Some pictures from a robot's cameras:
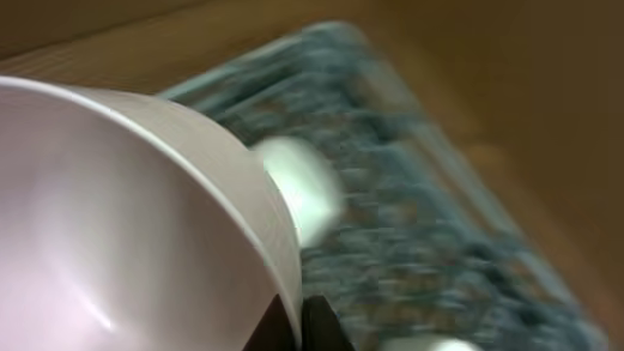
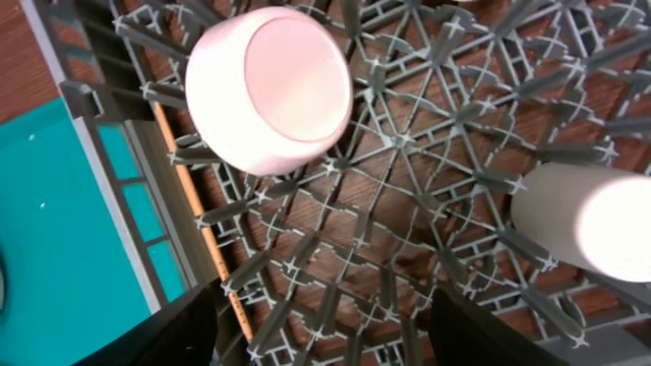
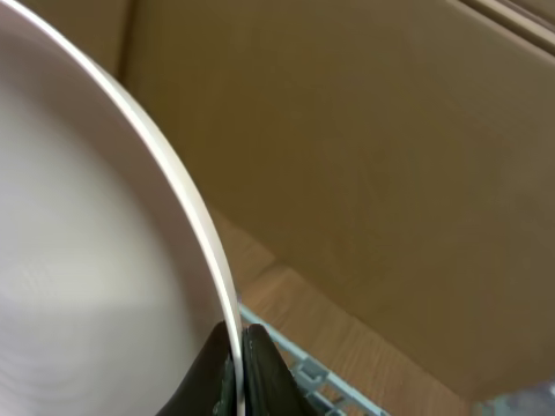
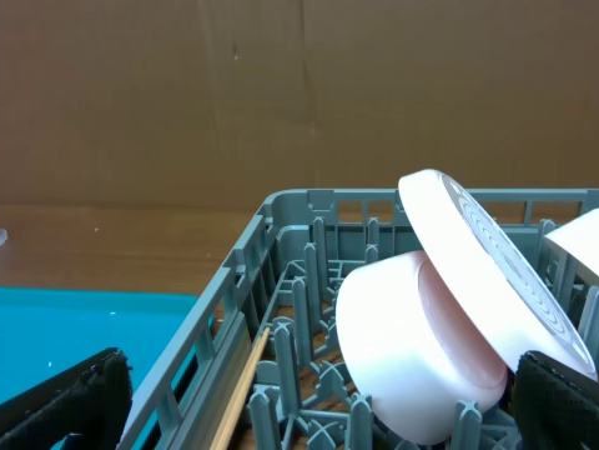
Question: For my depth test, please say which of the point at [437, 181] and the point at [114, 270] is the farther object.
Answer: The point at [114, 270]

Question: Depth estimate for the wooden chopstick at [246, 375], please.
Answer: 30.9 cm

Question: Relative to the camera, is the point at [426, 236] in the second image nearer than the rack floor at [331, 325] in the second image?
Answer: No

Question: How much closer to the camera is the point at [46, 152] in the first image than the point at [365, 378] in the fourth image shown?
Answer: 10.4 cm

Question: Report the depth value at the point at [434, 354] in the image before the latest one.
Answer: 55.8 cm

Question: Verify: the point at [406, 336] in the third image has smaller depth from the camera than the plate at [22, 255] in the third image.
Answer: No

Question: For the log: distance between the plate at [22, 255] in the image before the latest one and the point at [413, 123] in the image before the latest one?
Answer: 40.5 cm

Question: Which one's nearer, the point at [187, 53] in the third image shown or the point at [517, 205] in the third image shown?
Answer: The point at [517, 205] in the third image shown

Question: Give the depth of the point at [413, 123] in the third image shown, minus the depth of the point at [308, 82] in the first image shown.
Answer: -6.9 cm

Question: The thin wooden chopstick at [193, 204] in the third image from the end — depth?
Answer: 31.3 cm

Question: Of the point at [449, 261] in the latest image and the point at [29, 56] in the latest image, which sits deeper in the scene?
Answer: The point at [29, 56] in the latest image

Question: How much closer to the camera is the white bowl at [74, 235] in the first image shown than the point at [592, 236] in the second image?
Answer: 4.9 cm

